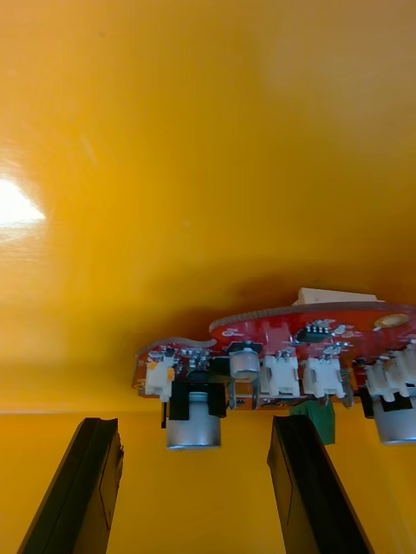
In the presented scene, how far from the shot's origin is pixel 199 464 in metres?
0.129

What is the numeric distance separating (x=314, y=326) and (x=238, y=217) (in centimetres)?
2.7

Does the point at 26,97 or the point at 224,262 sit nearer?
the point at 26,97

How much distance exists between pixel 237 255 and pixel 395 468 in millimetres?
121

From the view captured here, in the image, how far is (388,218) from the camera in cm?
6.7

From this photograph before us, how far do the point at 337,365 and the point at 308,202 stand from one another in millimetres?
42

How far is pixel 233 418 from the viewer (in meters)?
0.139

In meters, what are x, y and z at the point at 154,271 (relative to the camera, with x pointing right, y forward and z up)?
(-0.010, 0.074, -0.001)

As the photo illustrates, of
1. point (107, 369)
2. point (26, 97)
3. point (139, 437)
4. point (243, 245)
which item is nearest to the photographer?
point (26, 97)

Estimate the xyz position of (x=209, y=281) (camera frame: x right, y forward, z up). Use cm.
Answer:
(0.2, 7.8, -0.3)

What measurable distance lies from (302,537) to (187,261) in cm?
6.3

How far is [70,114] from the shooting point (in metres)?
0.049

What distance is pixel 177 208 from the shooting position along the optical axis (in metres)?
0.062

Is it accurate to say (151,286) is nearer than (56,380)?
Yes

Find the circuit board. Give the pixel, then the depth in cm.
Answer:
(287, 346), 7.6 cm

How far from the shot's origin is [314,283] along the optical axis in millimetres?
81

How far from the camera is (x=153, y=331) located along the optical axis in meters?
0.092

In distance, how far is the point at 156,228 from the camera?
6.5cm
